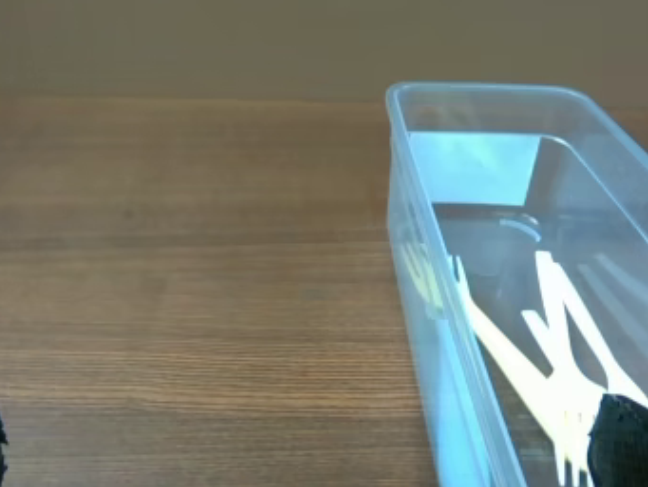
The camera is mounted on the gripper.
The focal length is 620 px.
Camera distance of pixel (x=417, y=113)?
40.4 cm
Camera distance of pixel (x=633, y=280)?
36.9 cm
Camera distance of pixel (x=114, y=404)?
30.5 cm
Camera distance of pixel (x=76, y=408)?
30.1 cm
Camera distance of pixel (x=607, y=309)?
38.1 cm
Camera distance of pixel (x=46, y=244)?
40.4 cm
